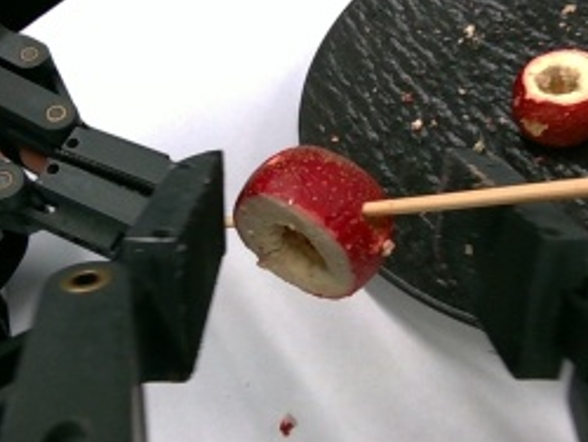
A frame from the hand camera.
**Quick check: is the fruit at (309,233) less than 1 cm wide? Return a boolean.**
False

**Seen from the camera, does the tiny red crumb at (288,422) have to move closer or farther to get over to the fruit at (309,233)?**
Closer

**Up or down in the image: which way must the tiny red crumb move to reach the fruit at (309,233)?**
Up

